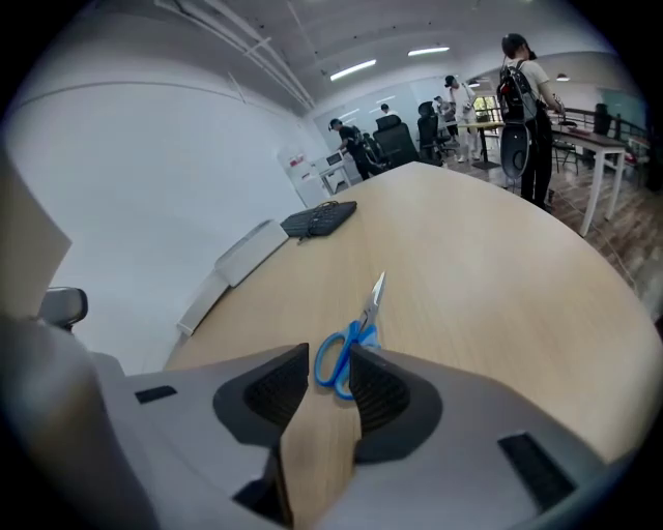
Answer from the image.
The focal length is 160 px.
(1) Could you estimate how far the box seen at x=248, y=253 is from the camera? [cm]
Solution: 44.8
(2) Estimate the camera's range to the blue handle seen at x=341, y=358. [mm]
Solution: 137
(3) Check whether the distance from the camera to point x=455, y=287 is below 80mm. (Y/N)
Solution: N
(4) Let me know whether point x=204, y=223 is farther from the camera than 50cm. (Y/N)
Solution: Y
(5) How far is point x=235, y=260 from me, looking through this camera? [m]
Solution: 0.429
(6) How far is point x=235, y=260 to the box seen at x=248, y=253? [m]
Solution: 0.044
